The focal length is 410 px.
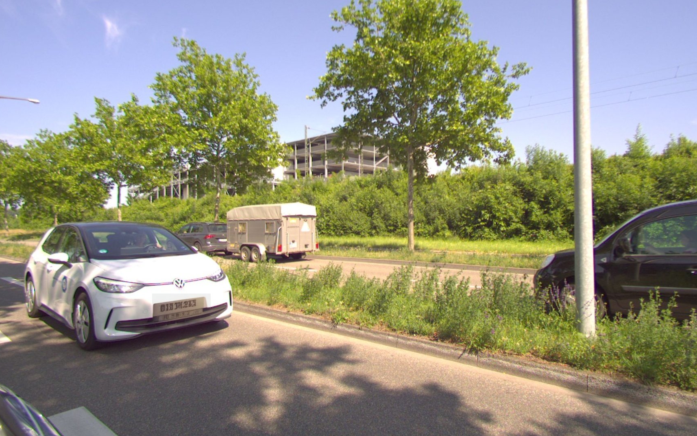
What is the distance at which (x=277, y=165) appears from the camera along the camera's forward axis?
81.8 feet

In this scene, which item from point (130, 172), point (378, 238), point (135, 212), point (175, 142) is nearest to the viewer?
point (175, 142)

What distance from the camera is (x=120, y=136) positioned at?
116 ft

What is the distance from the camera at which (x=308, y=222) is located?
47.8ft

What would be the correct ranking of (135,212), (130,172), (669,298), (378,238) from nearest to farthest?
1. (669,298)
2. (378,238)
3. (130,172)
4. (135,212)

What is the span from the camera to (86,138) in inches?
1296

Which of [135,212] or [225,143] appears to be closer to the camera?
[225,143]

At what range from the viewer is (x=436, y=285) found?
9.60 metres

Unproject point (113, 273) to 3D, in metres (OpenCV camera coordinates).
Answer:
(-3.10, 0.71, 5.40)

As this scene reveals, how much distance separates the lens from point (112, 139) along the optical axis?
120 feet

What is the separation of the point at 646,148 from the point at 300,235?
23.9 metres

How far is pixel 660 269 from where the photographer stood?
523cm

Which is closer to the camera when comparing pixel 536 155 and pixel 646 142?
pixel 646 142

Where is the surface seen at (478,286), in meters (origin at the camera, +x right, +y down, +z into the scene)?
(3.10, 1.58, 9.62)

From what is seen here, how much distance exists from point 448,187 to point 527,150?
6909mm

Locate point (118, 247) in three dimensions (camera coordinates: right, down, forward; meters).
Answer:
(-4.10, 0.51, 7.30)

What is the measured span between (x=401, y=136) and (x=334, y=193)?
26.0 metres

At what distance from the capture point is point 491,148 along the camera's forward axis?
16.7 m

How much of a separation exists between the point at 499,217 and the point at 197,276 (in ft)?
72.3

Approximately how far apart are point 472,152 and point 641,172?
621 inches

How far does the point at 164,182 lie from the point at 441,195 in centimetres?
2513

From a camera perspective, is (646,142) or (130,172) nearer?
(646,142)

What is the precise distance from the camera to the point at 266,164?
24.3 metres
